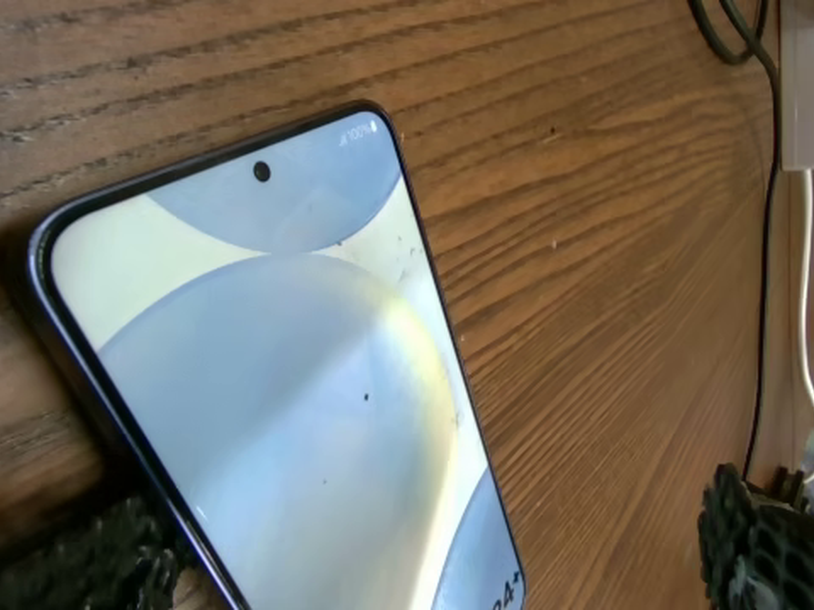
Query: How deep is the phone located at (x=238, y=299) relative to the fingertips, in the gripper's pointing direction (cm)?
Result: Approximately 1.9 cm.
Query: how much left or right till im lined up with the phone
[cm]
Result: Best guess: 3.7 cm to the left.
Query: Please report the up or down distance, in the wrist camera image, between the gripper's pointing line and the phone. [cm]
Result: Jog 3.0 cm up.
